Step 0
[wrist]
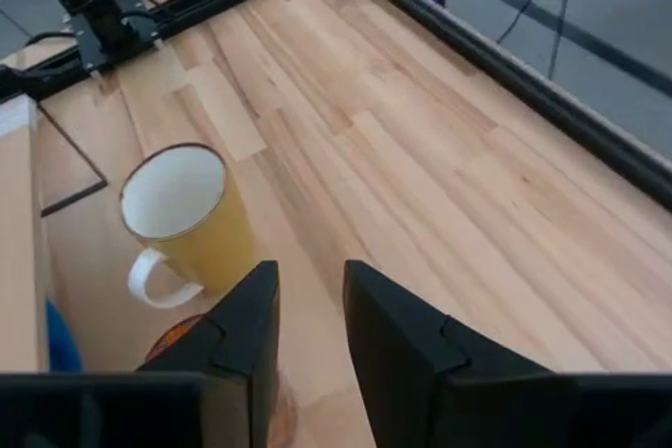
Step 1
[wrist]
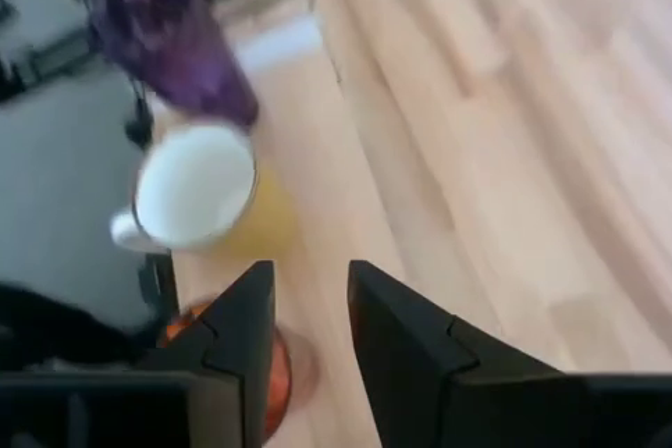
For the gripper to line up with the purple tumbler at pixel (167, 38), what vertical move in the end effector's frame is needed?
Up 5.2 centimeters.
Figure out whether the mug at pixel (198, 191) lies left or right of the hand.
Left.
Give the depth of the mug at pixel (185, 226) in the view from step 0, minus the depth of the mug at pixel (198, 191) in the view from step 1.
5.7 centimeters.
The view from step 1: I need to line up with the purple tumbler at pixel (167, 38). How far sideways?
Left 9.0 centimeters.
